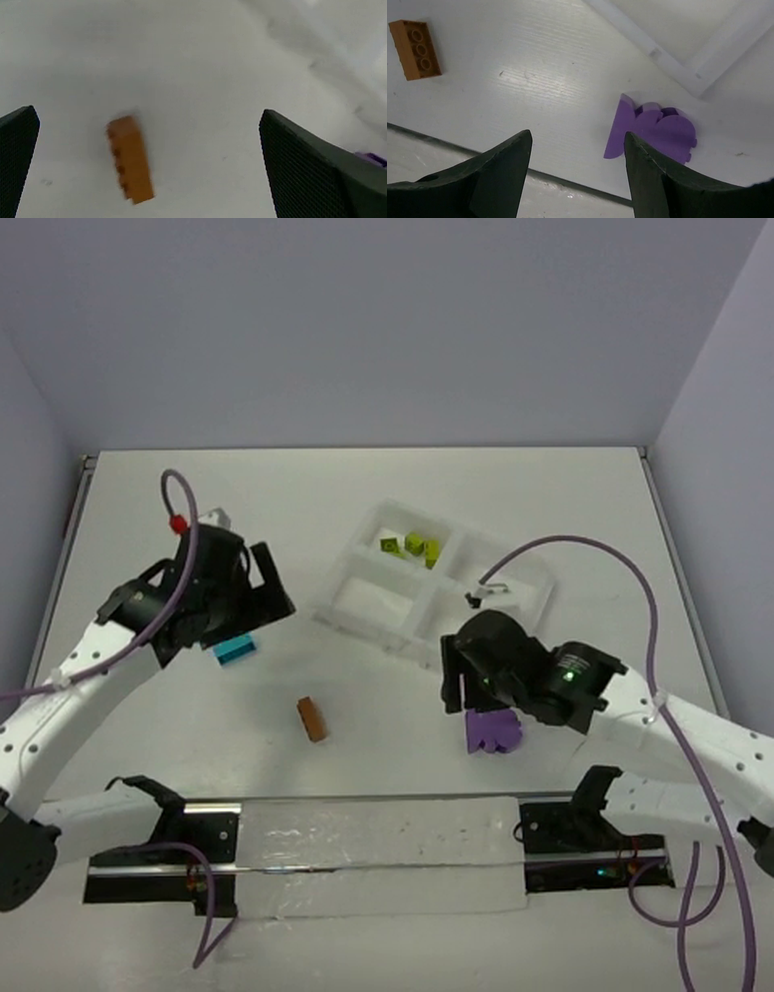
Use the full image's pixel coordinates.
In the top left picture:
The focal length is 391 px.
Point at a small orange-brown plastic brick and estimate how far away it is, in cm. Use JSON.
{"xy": [129, 158], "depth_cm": 30.4}
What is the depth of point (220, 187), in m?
0.38
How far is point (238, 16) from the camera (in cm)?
34.2
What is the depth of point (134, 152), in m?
0.30
